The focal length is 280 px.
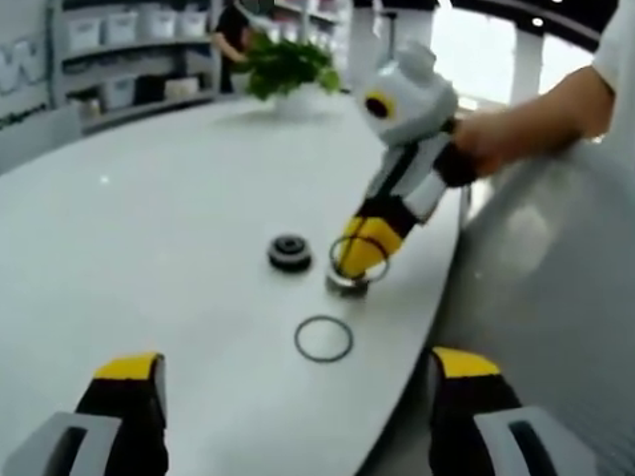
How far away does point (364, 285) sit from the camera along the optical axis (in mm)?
249

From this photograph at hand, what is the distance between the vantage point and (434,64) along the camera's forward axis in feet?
0.59

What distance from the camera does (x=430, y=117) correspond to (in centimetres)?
18.8

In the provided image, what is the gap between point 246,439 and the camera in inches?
5.46

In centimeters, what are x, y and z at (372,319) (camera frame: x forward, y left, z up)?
(23.1, -4.7, -6.9)

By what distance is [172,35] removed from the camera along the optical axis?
63.71 inches

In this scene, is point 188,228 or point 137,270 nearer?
point 137,270

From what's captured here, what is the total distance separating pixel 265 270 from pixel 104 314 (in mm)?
164

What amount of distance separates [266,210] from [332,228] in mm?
91

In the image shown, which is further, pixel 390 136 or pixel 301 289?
pixel 301 289

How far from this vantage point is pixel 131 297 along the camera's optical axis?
21.9 cm

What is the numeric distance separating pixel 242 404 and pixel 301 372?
47mm

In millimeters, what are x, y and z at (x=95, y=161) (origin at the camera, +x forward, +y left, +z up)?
(527, 552, 188)

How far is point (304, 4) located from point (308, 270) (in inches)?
147.70

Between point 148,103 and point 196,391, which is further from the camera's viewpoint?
point 148,103

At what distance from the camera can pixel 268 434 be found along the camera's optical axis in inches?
5.66

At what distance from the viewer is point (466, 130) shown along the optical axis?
0.704 feet

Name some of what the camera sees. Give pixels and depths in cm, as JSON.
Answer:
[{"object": "potted plant", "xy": [284, 65], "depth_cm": 76.1}]
